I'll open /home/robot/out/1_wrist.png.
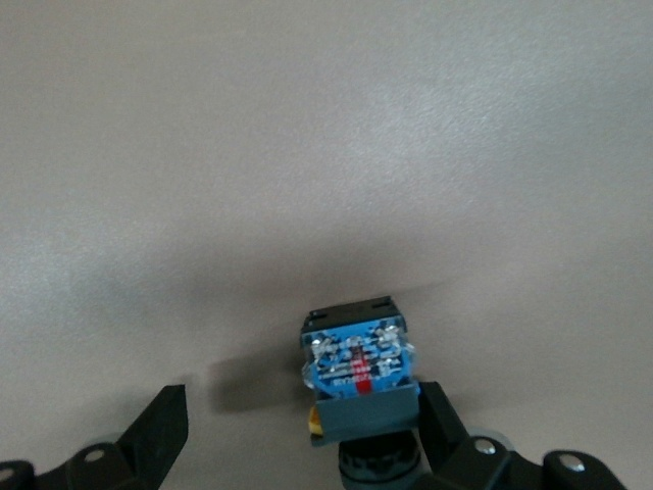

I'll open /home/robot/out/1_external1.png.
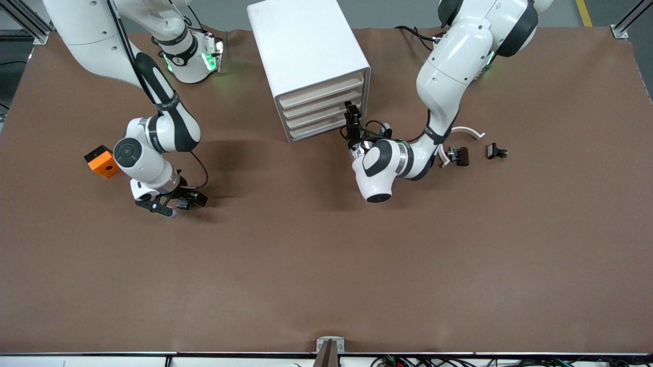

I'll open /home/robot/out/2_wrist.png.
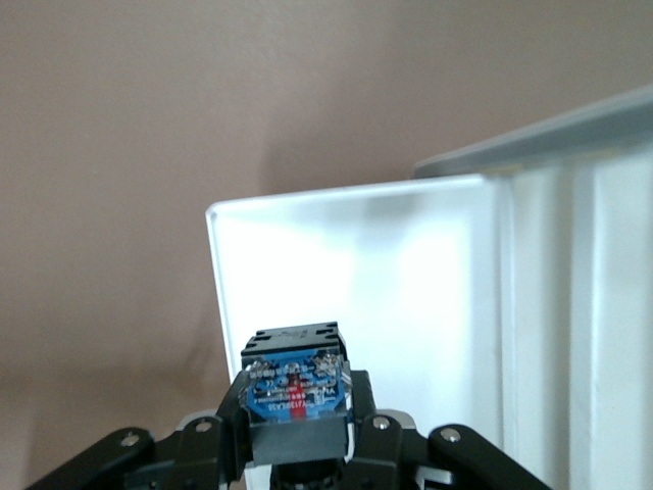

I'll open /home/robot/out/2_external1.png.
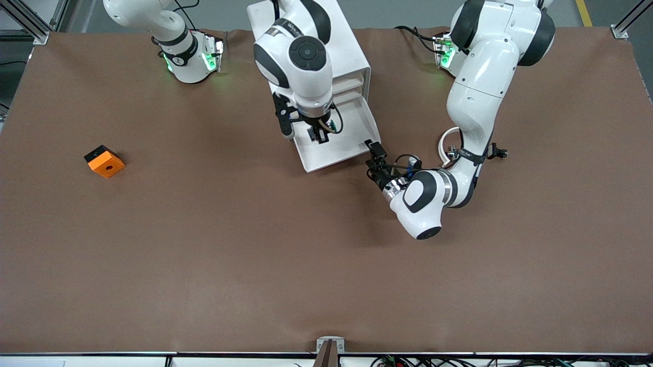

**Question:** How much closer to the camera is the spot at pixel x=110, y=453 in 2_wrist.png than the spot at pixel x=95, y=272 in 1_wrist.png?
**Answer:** 5.2 cm

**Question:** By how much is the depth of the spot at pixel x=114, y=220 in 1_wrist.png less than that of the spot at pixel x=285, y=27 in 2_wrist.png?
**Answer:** 17.3 cm

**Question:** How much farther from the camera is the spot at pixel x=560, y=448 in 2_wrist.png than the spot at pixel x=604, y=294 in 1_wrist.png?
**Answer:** 18.2 cm

